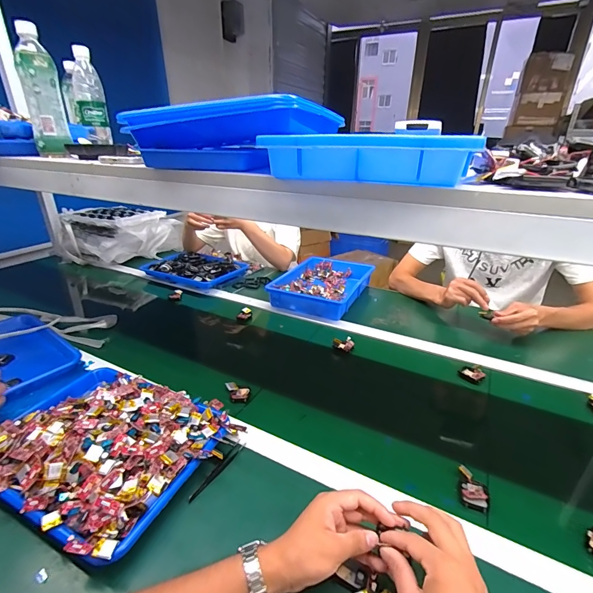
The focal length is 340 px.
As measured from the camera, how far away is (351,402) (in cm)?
80.3

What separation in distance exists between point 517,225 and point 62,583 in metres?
0.606

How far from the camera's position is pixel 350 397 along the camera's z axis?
0.805 m

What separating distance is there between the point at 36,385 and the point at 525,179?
84.1cm

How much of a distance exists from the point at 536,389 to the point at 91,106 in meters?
1.128

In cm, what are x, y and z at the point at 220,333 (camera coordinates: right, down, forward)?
(-32.4, 15.6, 144.0)

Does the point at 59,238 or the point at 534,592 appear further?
the point at 59,238

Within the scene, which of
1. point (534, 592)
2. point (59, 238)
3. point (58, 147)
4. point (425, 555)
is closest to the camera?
point (425, 555)

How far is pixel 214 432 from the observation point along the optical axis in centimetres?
53.0

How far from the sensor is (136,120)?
42.8cm

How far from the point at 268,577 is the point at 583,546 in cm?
39.8

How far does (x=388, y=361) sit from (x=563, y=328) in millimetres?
514

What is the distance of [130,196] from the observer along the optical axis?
0.505 metres

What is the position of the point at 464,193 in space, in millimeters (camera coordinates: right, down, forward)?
(154, -95, 316)

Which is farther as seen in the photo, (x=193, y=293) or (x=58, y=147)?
(x=193, y=293)

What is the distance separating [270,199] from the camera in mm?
410

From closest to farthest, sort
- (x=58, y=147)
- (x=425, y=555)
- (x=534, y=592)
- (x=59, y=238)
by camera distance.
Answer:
(x=425, y=555) < (x=534, y=592) < (x=58, y=147) < (x=59, y=238)

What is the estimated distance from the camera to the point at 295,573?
33.8 cm

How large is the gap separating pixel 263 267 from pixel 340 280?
1.017ft

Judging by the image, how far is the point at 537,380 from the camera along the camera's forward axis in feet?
2.300

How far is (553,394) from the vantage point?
0.667 metres

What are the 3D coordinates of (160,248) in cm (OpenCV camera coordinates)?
(-55.2, -19.2, 137.7)
